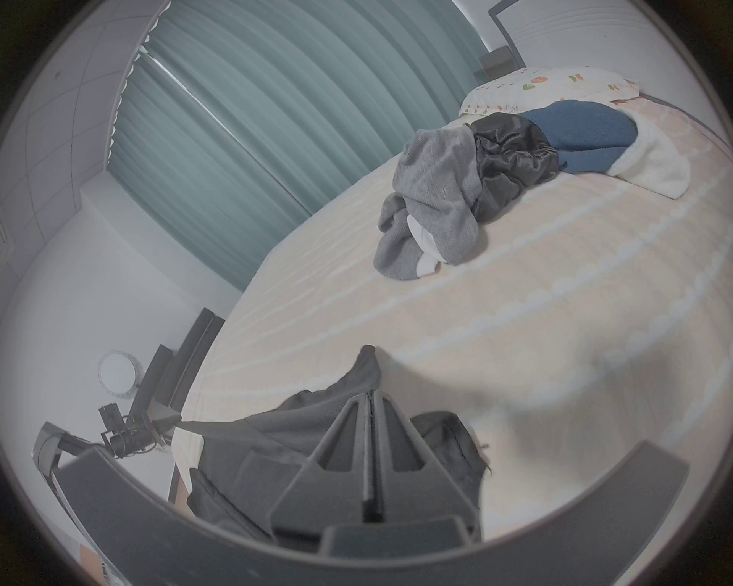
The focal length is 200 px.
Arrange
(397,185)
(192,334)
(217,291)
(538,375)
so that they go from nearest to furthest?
(538,375) < (397,185) < (192,334) < (217,291)

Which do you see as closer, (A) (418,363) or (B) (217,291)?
(A) (418,363)

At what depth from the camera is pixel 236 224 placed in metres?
1.727

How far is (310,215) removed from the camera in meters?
1.568

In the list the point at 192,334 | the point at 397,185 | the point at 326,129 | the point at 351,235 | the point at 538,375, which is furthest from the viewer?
the point at 192,334

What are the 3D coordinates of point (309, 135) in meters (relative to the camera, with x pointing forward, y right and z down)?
(1.118, -0.393, -1.094)

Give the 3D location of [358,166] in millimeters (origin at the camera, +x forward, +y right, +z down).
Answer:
(1241, -52, -888)

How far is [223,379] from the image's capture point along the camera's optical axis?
1.648 ft

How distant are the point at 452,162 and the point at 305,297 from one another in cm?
38.7

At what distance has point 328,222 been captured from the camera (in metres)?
0.827

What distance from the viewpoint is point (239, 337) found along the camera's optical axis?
24.44 inches

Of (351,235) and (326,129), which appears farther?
(326,129)

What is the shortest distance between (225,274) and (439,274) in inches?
112.70

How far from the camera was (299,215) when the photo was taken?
157.8 cm

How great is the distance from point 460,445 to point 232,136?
201.2cm

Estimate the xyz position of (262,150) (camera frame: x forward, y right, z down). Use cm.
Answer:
(120.0, -79.3, -109.3)

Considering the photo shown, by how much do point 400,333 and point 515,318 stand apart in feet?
0.392

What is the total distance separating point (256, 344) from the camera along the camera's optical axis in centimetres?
47.9

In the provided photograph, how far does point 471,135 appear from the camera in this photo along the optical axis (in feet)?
0.759

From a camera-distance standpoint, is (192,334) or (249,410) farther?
(192,334)

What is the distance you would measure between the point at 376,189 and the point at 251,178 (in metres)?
1.342

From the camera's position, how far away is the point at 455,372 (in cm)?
15.6

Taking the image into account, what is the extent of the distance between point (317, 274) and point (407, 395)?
389mm
